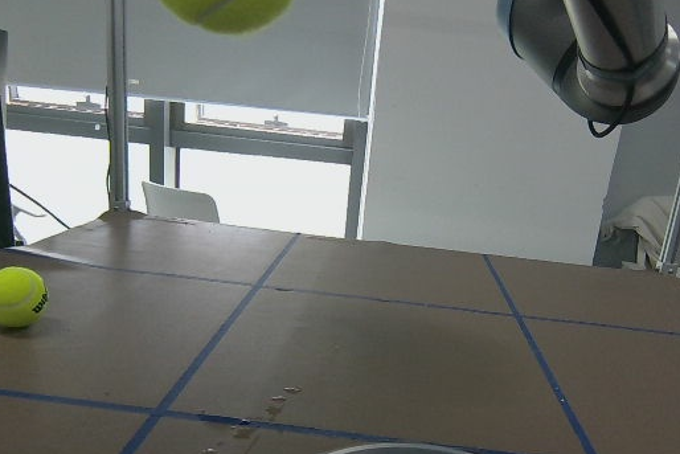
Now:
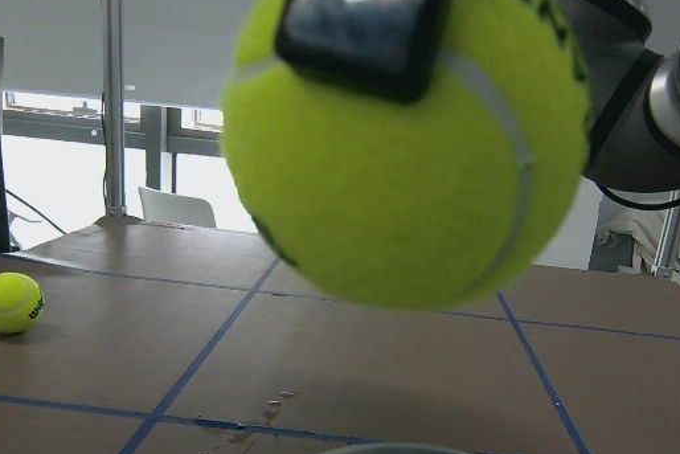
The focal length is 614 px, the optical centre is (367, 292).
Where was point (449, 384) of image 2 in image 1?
[453, 380]
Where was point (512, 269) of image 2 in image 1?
moved
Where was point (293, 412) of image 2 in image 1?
[297, 407]
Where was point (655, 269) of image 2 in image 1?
[660, 265]
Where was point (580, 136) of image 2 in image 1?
moved
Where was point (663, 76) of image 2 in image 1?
moved
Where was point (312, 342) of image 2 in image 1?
[316, 337]
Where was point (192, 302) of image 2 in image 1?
[196, 297]
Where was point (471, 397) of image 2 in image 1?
[476, 393]
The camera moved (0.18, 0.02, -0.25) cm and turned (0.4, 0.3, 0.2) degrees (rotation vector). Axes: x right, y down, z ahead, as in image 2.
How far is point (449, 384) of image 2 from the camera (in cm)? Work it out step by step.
Match in image 1: (453, 380)
Lens distortion: small
Corrected for the turn = (453, 380) rotated by (-0.4, -0.3, -0.2) degrees = (450, 384)
Parallax in x = 450 − 449 = 1 px, too small to triangulate
Depth by eye ≈ 69.5 cm
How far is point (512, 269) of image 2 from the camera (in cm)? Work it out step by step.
Match in image 1: it moved, so can't triangulate
Depth by eye ≈ 10.9 cm
